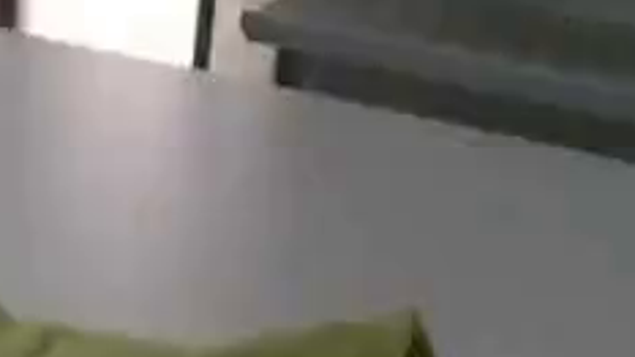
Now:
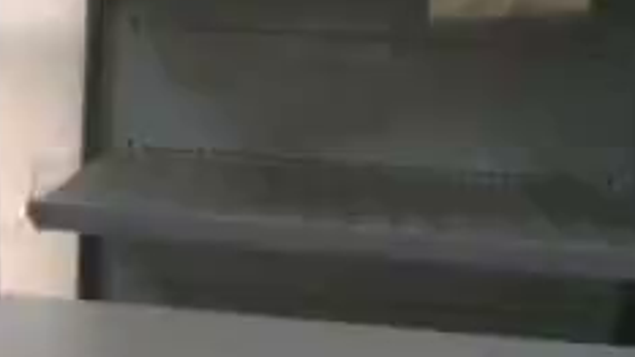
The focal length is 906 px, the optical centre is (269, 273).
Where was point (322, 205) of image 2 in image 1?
[538, 53]
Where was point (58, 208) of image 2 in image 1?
[270, 21]
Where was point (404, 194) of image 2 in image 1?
[626, 53]
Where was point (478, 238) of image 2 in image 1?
out of view
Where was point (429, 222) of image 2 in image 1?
out of view
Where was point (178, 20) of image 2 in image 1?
out of view
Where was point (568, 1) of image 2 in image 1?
out of view
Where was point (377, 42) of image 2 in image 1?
out of view
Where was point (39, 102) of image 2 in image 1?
out of view
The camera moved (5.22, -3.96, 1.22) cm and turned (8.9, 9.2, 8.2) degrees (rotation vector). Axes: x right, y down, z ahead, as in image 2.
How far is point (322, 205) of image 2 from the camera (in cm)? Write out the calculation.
Match in image 1: (538, 53)
Lens distortion: small
Without the rotation = (538, 53) rotated by (-8.9, -9.2, -8.2) degrees = (359, 178)
Shift in x = 359 - 322 = 37 px
Pixels from centre = 359 - 269 = 90 px
Depth = (focal length * move right - pixels from centre * move ahead) / shift = (906 * 5.22 - 90 * 1.22) / 37 = (4729.32 - 109.8) / 37 = 4619.52 / 37 = 124.9 cm
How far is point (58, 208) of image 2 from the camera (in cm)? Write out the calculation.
Match in image 1: (270, 21)
Lens distortion: small
Without the rotation = (270, 21) rotated by (-8.9, -9.2, -8.2) degrees = (100, 177)
Shift in x = 100 - 58 = 42 px
Pixels from centre = 100 - 269 = -169 px
Depth = (focal length * move right - pixels from centre * move ahead) / shift = (906 * 5.22 - (-169) * 1.22) / 42 = (4729.32 - (-206.18)) / 42 = 4935.5 / 42 = 117.5 cm
